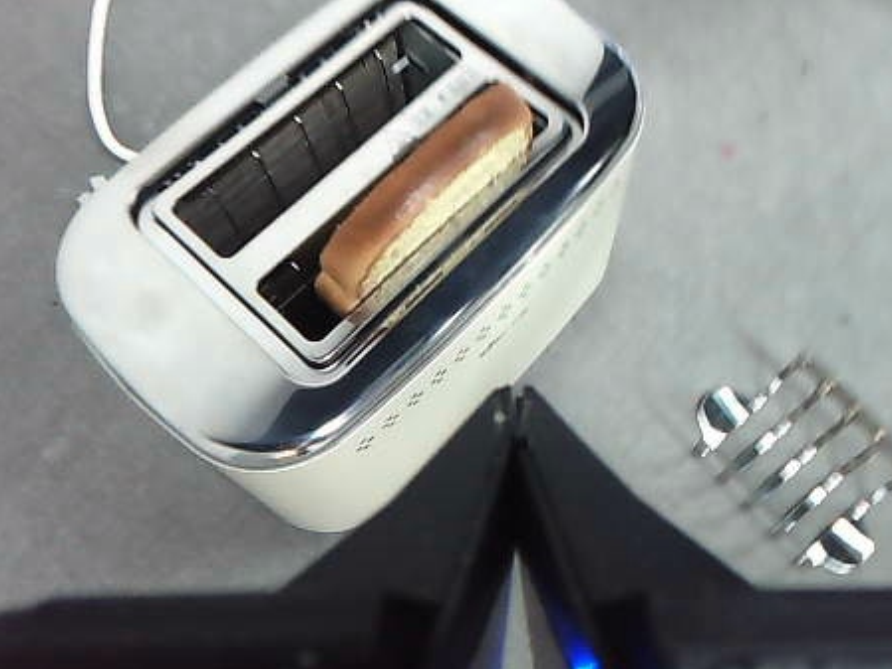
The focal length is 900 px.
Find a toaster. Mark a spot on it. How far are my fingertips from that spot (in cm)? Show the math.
Where the fingertips would meet: pixel (520, 452), depth ≈ 12.3 cm
Toaster: pixel (187, 259), depth ≈ 35.8 cm
Forward = object depth − fingertip depth = 35.8 − 12.3 = 23.5 cm
Right of the fingertips ≈ -13.0 cm
Down from the fingertips ≈ -2.0 cm
Straight-line distance = √(forward² + right² + down²) = √(23.5² + (-13.0)² + (-2.0)²) = 26.9 cm
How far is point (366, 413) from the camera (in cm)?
34.1
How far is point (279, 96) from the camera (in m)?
0.398
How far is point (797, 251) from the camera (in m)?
0.567
